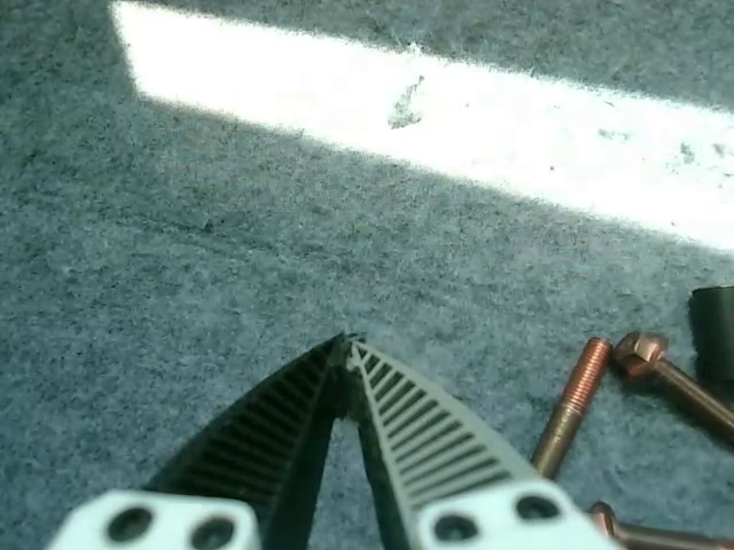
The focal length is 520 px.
Find the depth of point (444, 295).
[A] 206 millimetres [B] 97 millimetres
-> A
Tell me the distance from the viewpoint to point (579, 77).
[A] 156 millimetres [B] 226 millimetres [C] 74 millimetres [D] 107 millimetres
-> B
Tell me if point (567, 75) is nearer to the camera than 600 millimetres.
[A] No [B] Yes
-> B
